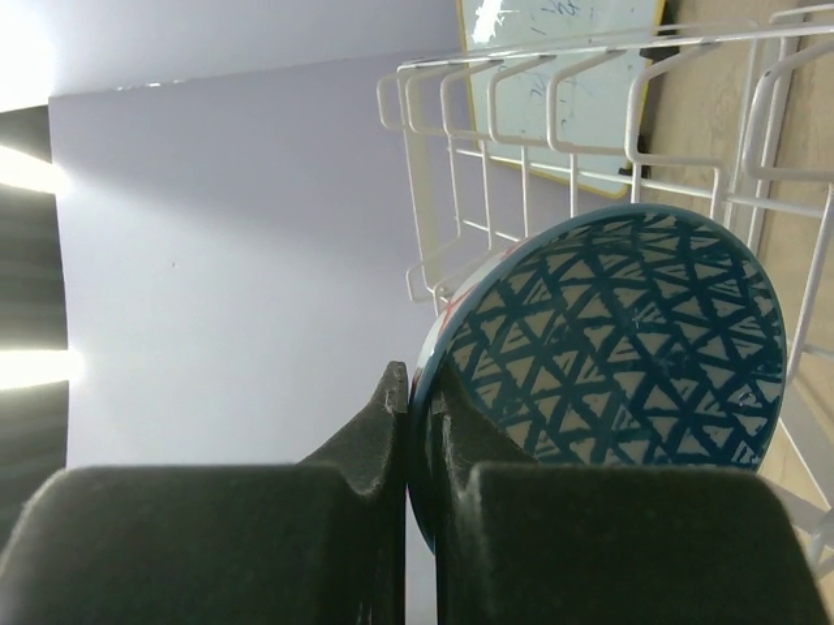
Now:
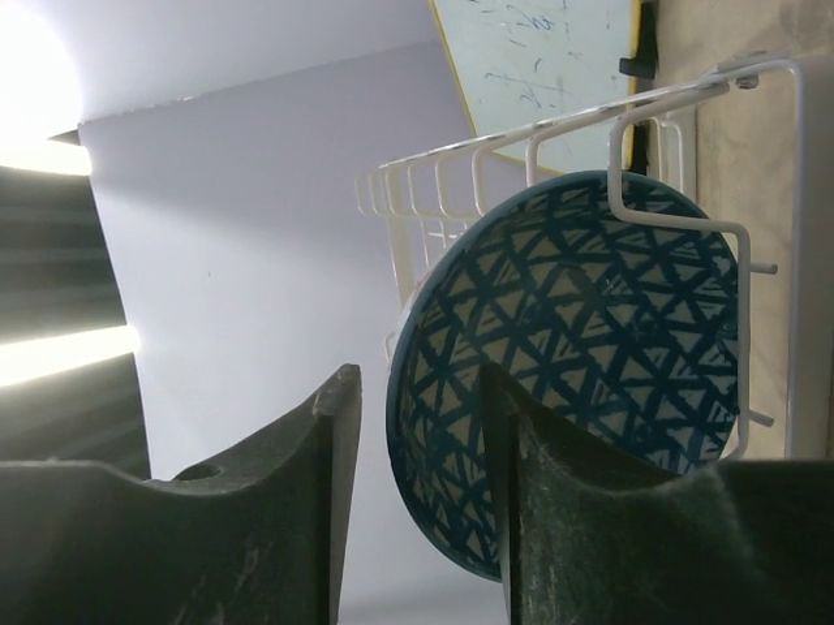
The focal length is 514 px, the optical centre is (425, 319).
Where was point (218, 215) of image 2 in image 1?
[193, 203]
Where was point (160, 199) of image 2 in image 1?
[130, 183]
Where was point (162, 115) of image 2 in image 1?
[145, 97]
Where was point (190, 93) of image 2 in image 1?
[182, 75]
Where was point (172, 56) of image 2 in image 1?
[175, 24]
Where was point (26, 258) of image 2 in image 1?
out of view
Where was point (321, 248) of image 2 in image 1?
[302, 242]
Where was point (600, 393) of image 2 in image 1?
moved
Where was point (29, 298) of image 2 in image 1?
out of view
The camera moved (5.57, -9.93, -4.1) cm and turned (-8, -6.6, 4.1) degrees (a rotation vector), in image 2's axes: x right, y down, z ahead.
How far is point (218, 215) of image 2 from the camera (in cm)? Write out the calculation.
Same point in image 1: (193, 203)
Lens distortion: small
Corrected for the turn = (193, 203) rotated by (8, 6.6, -4.1) degrees = (244, 147)
Shift in y = 147 - 215 = -68 px
Pixels from centre = 147 - 319 = -172 px
Depth = (focal length × move down - pixels from centre × move ahead) / shift = (514 × (-9.93) - (-172) × (-4.1)) / (-68) = (-5104.02 - 705.2) / (-68) = -5809.22 / (-68) = 85.4 cm
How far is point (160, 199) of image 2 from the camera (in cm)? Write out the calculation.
Same point in image 1: (130, 183)
Lens distortion: small
Corrected for the turn = (130, 183) rotated by (8, 6.6, -4.1) degrees = (182, 133)
Shift in y = 133 - 199 = -66 px
Pixels from centre = 133 - 319 = -186 px
Depth = (focal length × move down - pixels from centre × move ahead) / shift = (514 × (-9.93) - (-186) × (-4.1)) / (-66) = (-5104.02 - 762.6) / (-66) = -5866.62 / (-66) = 88.9 cm
